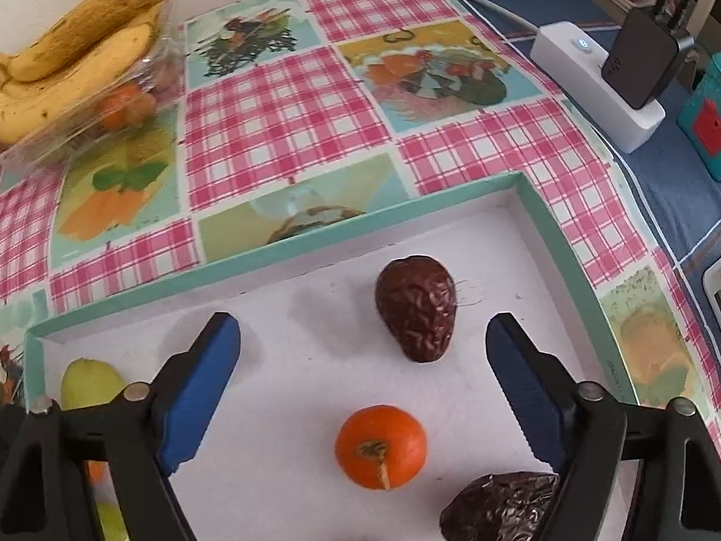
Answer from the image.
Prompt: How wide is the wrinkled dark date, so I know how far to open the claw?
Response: Maybe 3.3 centimetres.

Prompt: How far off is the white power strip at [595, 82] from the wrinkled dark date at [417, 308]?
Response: Looks like 20.5 centimetres.

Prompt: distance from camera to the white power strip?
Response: Maybe 20.4 centimetres.

